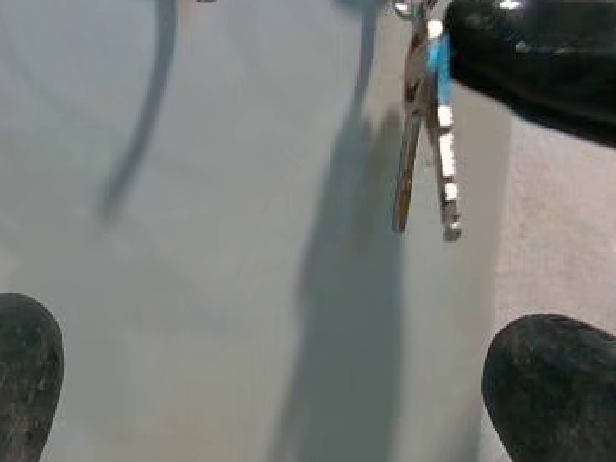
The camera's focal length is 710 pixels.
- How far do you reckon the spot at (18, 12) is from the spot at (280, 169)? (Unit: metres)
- Roughly 0.077 metres.
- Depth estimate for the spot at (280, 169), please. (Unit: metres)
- Roughly 0.191 metres.
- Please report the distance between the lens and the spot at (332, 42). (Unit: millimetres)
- Roughly 195 millimetres.
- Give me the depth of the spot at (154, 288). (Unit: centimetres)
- Roughly 17.3 centimetres.
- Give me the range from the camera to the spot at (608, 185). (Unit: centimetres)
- Roughly 29.6 centimetres.
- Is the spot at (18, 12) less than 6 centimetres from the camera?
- No.
